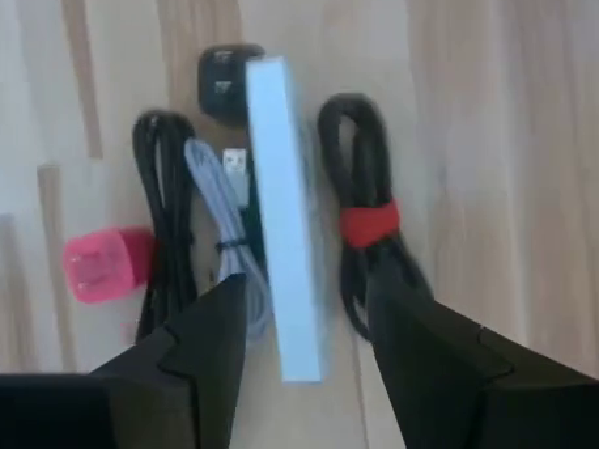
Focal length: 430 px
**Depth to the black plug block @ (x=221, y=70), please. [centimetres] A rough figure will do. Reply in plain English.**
From where the picture was taken, the black plug block @ (x=221, y=70) is about 20 cm away.

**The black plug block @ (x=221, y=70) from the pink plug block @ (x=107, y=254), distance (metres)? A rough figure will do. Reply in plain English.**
Measured point to point, the black plug block @ (x=221, y=70) and the pink plug block @ (x=107, y=254) are 0.11 m apart.

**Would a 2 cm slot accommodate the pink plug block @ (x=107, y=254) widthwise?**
No.

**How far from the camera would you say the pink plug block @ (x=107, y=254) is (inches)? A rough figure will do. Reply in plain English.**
Looking through the camera, the pink plug block @ (x=107, y=254) is about 8 in away.

